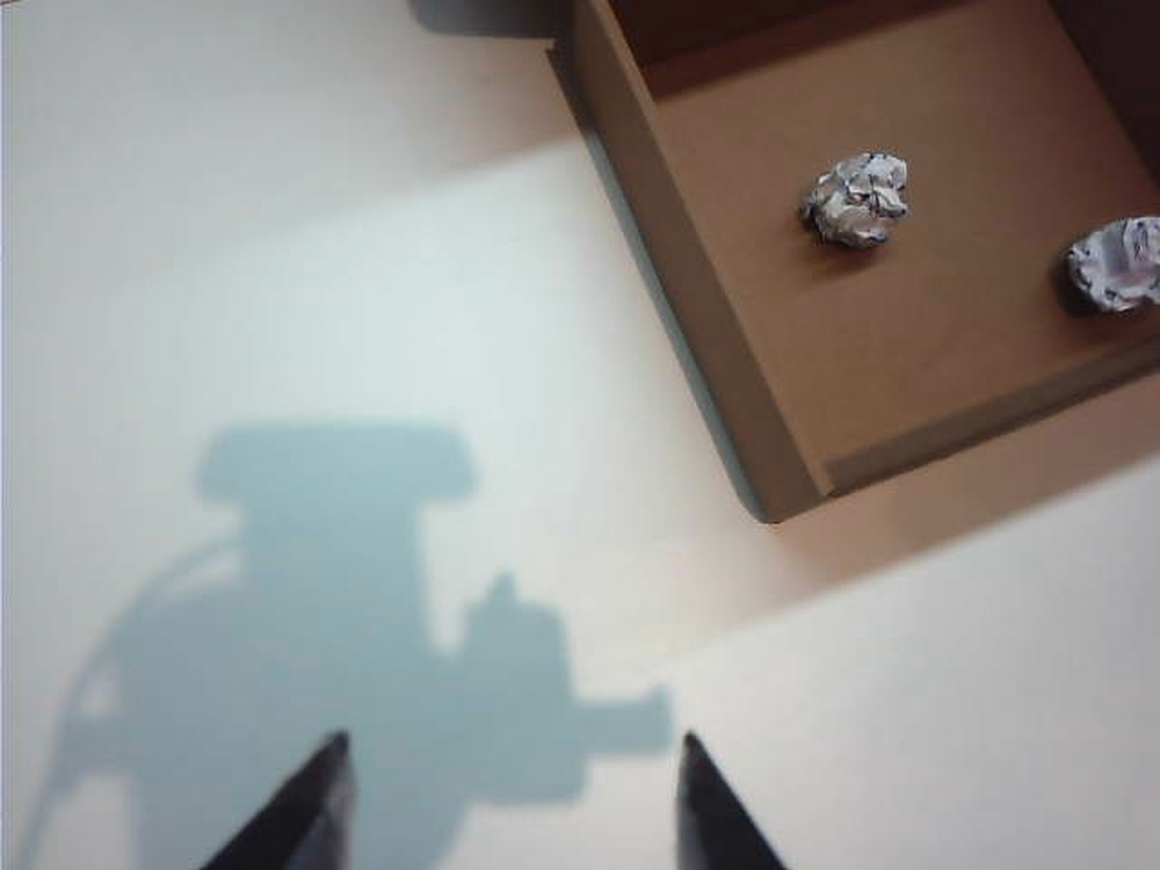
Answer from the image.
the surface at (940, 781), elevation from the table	0.0 inches.
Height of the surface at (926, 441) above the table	0.6 inches.
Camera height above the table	11.3 inches.
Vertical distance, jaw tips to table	7.3 inches.
